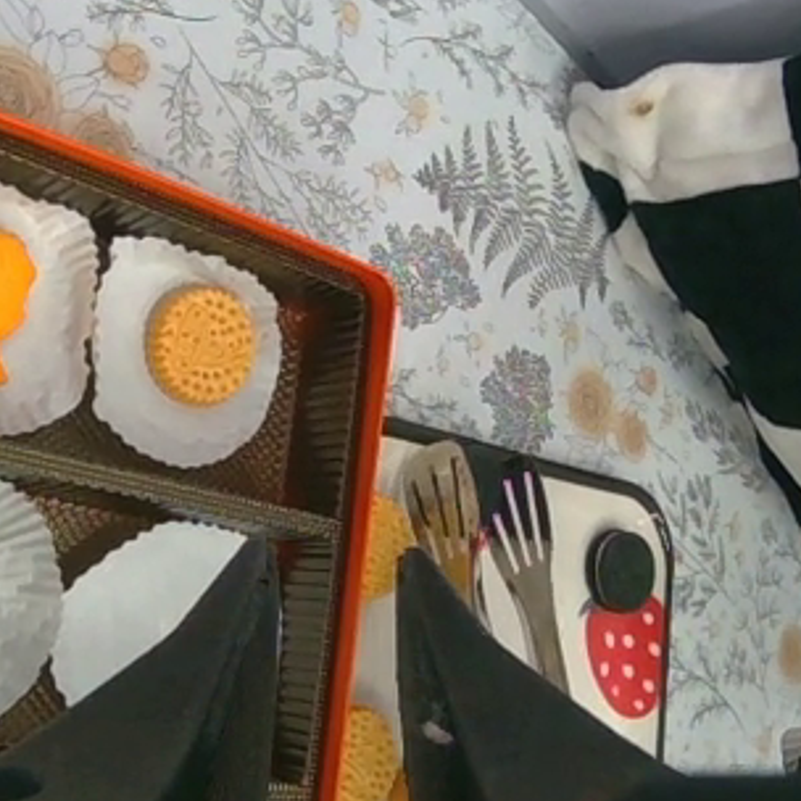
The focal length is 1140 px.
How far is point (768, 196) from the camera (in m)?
0.59
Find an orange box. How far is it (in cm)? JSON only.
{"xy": [299, 483], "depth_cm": 48.1}
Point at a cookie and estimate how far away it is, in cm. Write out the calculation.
Pixel: (198, 322)
Edges: (202, 285), (202, 407)
Size in the image = 407 - 285 = 122 px
True size ≈ 4.9 cm
Depth = focal length * true size / size in the image = 1140 * 4.9 / 122 = 45.8 cm
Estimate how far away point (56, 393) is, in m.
0.42
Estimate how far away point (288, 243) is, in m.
0.45
